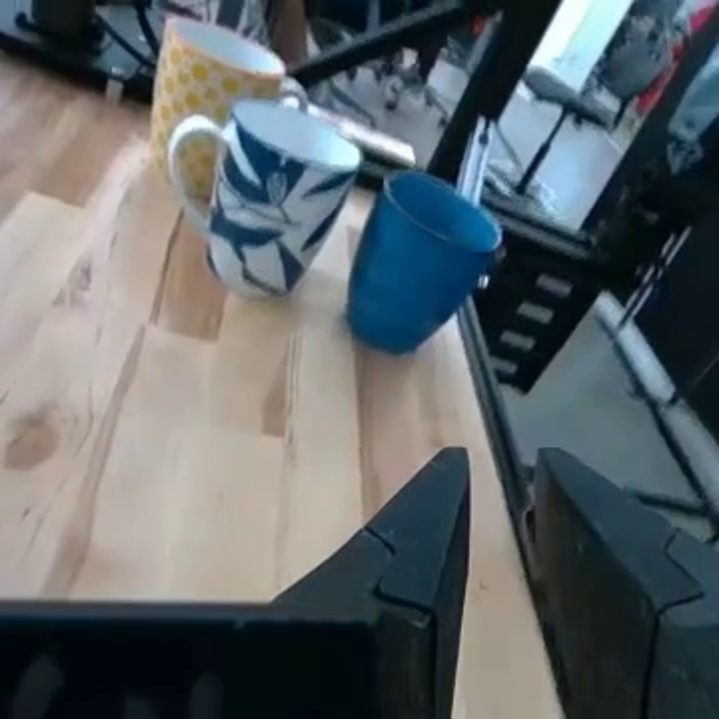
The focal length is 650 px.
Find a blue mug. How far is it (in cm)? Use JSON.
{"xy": [416, 260], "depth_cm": 40.9}
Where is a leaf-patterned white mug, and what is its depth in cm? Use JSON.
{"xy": [274, 196], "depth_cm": 38.7}
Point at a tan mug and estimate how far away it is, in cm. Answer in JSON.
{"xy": [208, 80], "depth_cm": 44.6}
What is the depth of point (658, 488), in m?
2.169
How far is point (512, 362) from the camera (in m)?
0.827
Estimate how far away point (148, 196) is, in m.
0.469
